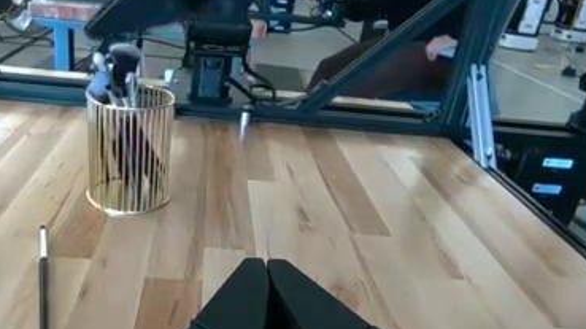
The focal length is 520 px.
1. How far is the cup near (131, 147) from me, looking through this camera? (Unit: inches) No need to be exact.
Approximately 18 in.
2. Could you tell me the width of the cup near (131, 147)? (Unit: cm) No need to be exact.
Probably around 7 cm.
